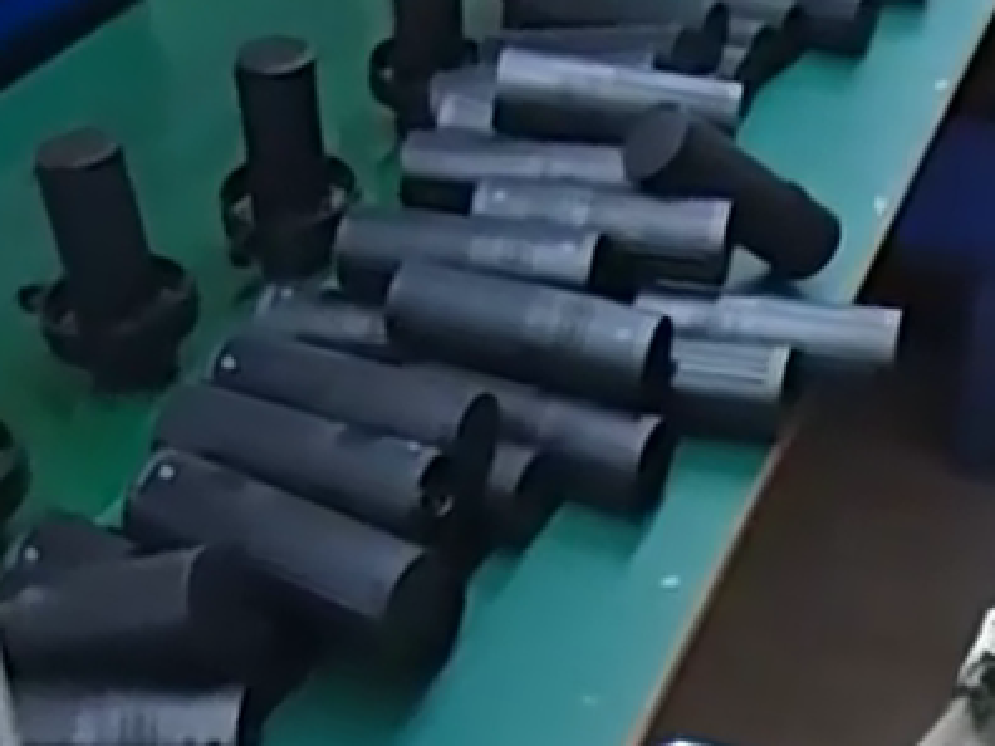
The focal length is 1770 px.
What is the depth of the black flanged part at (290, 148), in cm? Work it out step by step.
Opposite edges: (299, 38), (272, 282)
Actual span ≈ 16.9 cm
Span in pixels = √((299 − 272)² + (282 − 38)²) = 245 px
Distance = focal length × actual span ÷ span in pixels = 1770 × 16.9 ÷ 245 = 122.1 cm
